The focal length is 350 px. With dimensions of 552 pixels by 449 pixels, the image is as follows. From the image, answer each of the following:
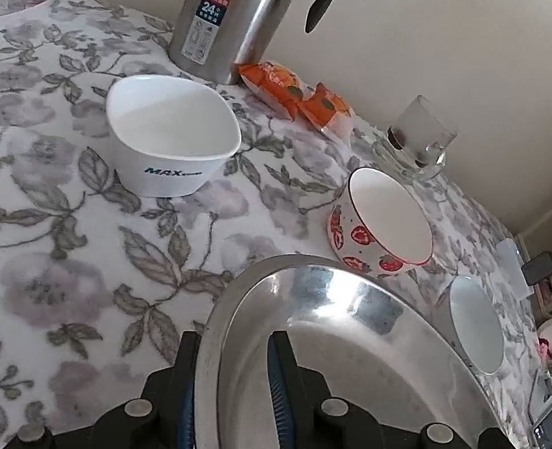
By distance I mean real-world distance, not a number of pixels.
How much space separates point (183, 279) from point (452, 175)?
24.11 inches

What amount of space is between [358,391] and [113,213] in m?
0.22

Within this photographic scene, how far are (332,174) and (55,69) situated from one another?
355mm

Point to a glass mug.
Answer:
(419, 139)

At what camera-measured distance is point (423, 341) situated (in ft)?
0.71

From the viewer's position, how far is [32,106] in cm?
27.4

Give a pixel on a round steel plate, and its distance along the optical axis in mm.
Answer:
(347, 373), 182 mm

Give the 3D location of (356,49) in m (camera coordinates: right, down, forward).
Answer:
(0.141, -0.293, 0.527)

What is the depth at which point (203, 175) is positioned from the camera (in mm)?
274

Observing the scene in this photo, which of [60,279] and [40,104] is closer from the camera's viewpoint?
[60,279]

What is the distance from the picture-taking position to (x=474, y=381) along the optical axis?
207mm

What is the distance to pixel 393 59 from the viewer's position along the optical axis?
20.77 inches

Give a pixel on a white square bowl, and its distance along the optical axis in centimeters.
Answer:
(173,133), 33.0 centimeters

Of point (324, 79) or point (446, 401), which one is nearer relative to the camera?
point (446, 401)

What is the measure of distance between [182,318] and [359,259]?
0.561 ft

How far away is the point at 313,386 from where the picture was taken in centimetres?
9.4

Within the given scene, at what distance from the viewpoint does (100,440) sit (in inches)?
2.31

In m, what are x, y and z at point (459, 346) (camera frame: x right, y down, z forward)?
(0.179, 0.111, 0.290)

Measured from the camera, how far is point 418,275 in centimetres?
39.8

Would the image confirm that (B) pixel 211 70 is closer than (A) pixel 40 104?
No
